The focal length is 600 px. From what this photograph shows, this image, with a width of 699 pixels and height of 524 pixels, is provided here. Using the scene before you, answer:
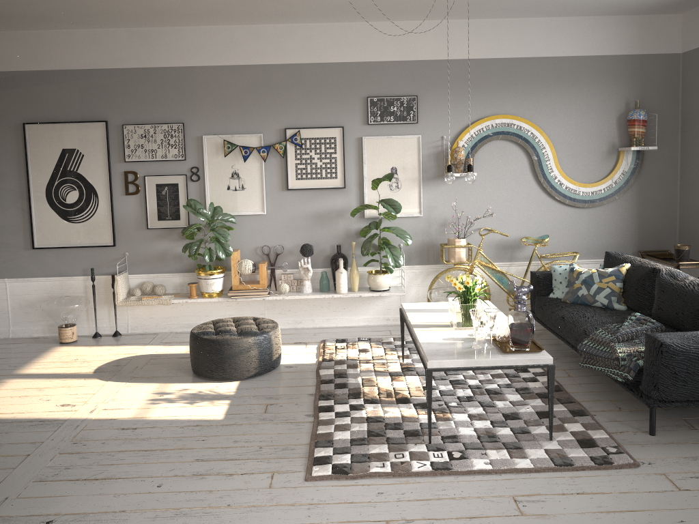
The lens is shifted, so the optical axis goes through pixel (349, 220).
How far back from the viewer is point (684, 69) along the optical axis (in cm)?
591

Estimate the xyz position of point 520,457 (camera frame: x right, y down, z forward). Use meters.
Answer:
(0.92, 1.28, 3.26)

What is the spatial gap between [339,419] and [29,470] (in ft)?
5.80

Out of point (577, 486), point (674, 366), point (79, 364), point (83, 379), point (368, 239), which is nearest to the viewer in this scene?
point (577, 486)

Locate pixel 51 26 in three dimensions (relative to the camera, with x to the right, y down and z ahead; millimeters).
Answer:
(-2805, -1825, 5686)

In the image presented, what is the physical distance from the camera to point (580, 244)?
610cm

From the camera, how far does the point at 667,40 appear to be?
19.5 ft

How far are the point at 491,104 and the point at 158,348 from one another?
3933mm

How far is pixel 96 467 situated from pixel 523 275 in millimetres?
4131

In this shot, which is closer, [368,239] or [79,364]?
[79,364]

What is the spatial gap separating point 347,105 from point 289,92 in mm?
575

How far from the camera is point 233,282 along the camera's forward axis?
580 cm

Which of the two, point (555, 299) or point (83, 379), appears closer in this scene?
point (83, 379)

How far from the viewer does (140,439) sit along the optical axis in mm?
3664

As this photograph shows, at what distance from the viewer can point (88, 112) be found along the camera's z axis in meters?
5.89

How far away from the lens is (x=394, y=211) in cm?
565

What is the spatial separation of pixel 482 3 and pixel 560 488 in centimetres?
398

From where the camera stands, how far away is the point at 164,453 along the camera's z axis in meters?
3.47

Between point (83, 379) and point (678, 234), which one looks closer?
point (83, 379)

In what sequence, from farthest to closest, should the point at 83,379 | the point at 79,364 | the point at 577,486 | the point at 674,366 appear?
the point at 79,364 > the point at 83,379 > the point at 674,366 > the point at 577,486

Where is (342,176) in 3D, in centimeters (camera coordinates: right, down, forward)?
(-7, -44, 597)

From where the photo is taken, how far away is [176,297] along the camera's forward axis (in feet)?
19.2

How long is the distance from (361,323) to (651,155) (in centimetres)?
336
